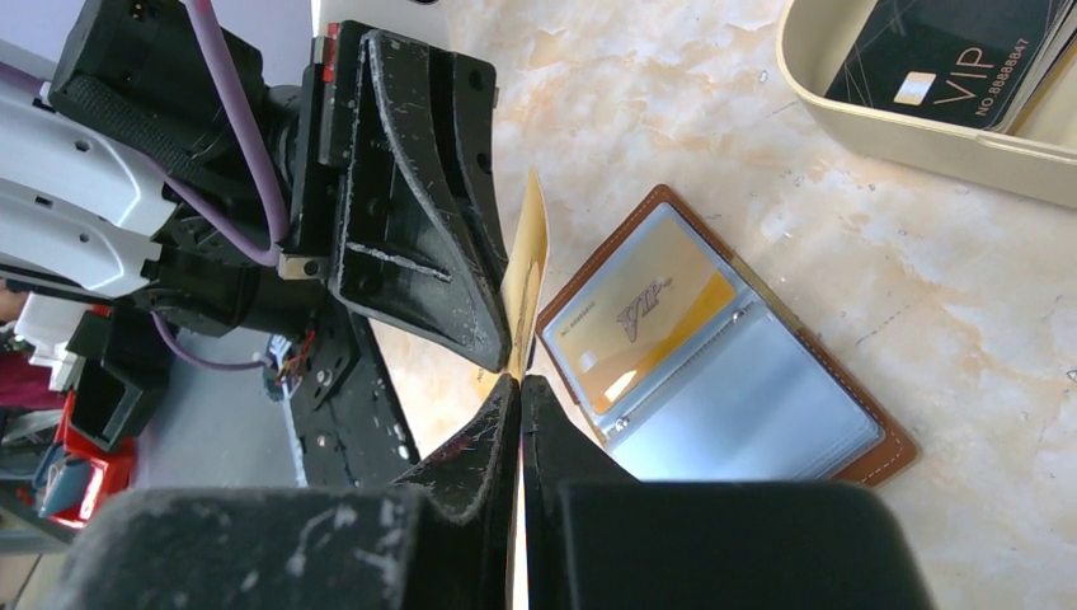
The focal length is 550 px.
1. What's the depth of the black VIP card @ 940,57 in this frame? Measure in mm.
Roughly 179 mm from the viewpoint.
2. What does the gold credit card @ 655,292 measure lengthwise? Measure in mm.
Roughly 89 mm at its longest.
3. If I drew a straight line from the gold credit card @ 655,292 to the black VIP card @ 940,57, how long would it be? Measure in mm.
approx 131 mm
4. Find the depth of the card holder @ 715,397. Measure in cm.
Close to 22.2 cm.
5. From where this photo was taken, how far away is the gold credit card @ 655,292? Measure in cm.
Roughly 25.1 cm from the viewpoint.
